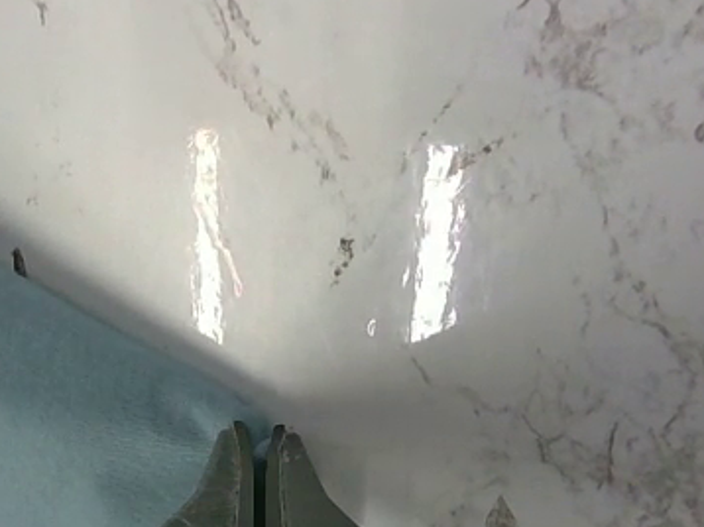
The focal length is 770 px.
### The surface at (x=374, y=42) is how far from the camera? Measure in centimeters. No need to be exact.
Approx. 13 centimeters.

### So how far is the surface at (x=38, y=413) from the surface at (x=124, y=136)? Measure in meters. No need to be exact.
Approx. 0.06 meters.

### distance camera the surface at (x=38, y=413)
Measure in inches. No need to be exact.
Approx. 6 inches.

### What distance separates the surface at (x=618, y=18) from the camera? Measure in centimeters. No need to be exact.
Approx. 11 centimeters.

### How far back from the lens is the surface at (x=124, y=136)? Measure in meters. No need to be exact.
Approx. 0.16 meters.

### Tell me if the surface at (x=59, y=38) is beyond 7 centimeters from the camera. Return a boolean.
True

